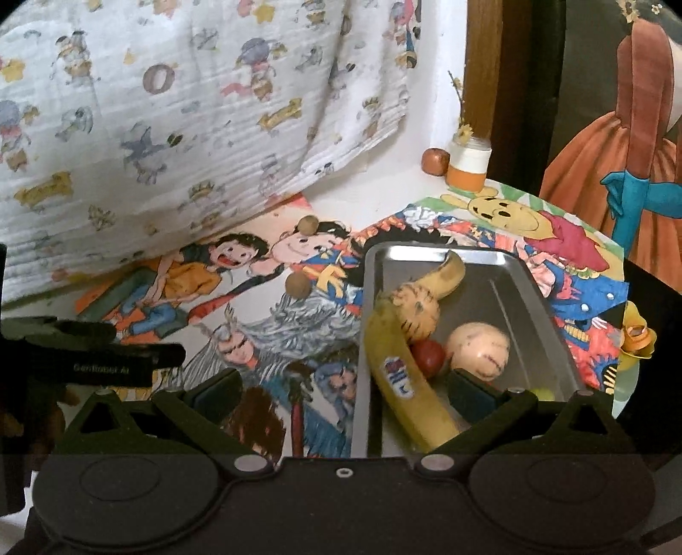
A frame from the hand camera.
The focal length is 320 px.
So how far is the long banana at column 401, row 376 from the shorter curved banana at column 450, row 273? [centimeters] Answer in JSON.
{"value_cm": 15.0}
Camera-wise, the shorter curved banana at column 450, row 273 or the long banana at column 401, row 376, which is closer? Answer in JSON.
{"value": "long banana"}
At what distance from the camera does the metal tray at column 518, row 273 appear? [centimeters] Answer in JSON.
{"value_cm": 35.2}
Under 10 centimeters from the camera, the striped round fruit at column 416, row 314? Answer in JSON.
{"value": false}
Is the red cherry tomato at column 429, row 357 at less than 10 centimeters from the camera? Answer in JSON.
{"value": false}
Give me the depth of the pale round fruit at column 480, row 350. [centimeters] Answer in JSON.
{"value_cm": 22.1}
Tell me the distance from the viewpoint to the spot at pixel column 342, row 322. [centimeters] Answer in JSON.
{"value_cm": 30.6}
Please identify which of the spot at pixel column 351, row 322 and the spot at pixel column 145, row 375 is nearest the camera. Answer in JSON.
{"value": "spot at pixel column 145, row 375"}
